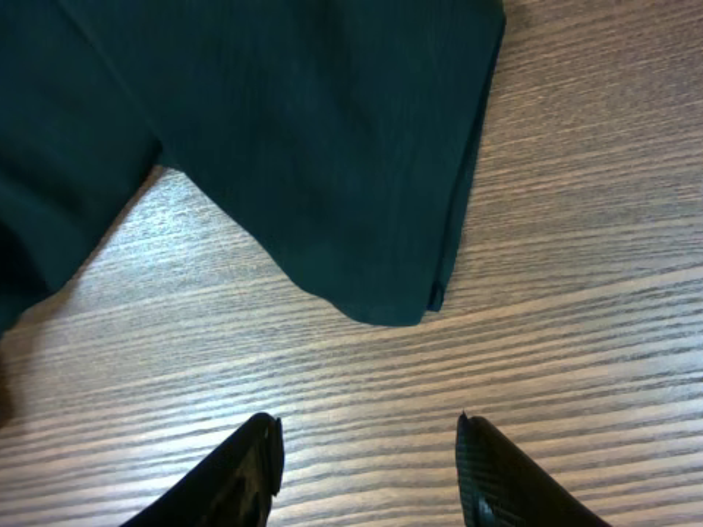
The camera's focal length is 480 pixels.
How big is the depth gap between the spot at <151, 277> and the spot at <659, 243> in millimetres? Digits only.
40
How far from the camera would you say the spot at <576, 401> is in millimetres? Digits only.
183
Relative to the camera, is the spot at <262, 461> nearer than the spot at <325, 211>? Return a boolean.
True
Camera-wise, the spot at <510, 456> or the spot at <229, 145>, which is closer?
spot at <510, 456>
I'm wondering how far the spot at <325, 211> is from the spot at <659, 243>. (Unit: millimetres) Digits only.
120
